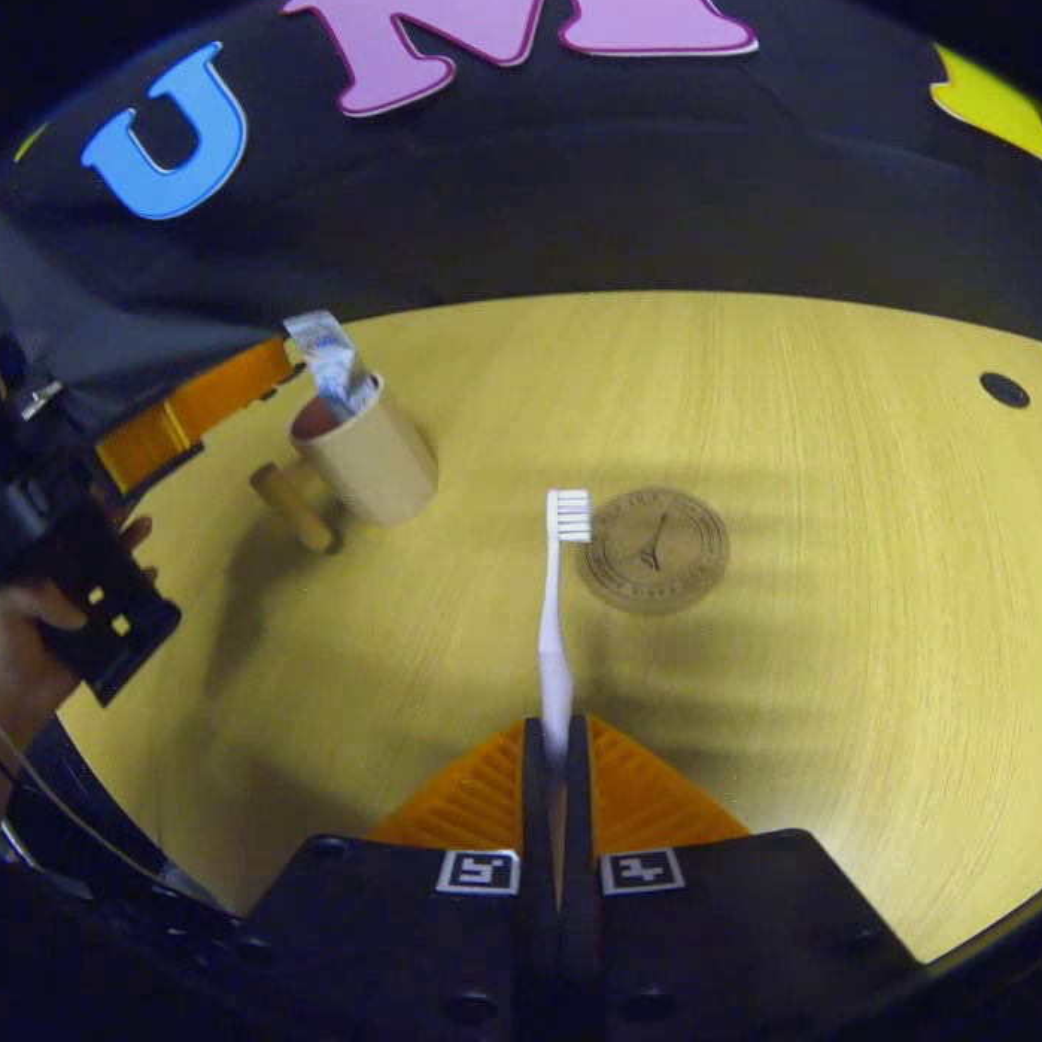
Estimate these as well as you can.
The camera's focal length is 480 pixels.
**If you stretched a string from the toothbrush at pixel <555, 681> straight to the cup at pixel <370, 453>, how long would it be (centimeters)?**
22.5 cm

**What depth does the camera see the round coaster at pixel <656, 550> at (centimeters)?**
28.4 cm

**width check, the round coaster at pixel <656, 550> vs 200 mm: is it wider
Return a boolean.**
false

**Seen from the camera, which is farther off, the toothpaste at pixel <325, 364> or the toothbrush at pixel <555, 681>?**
the toothpaste

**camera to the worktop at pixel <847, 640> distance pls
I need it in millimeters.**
213 mm

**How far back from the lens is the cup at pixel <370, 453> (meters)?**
0.305 m

